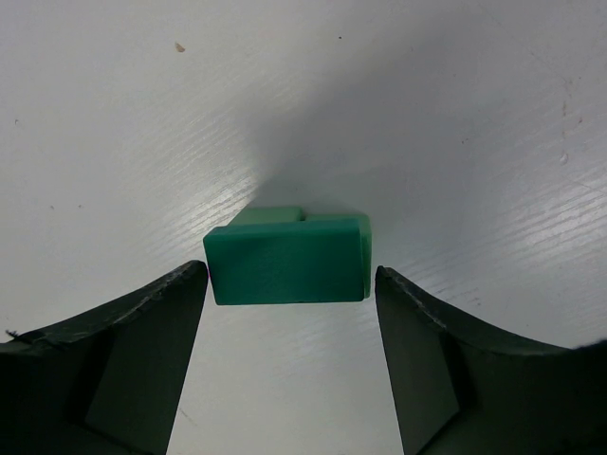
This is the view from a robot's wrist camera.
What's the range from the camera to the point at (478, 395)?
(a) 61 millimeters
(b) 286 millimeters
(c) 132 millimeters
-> (a) 61 millimeters
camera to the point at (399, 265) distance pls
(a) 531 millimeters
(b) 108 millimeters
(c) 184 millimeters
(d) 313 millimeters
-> (c) 184 millimeters
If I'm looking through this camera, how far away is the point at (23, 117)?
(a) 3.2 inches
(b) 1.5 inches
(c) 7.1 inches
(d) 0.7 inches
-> (c) 7.1 inches
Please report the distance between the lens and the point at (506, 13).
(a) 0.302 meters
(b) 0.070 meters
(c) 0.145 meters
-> (c) 0.145 meters
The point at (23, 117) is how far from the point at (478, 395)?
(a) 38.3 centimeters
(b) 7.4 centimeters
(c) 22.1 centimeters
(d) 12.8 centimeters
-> (c) 22.1 centimeters
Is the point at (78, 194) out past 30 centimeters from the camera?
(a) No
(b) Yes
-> (a) No
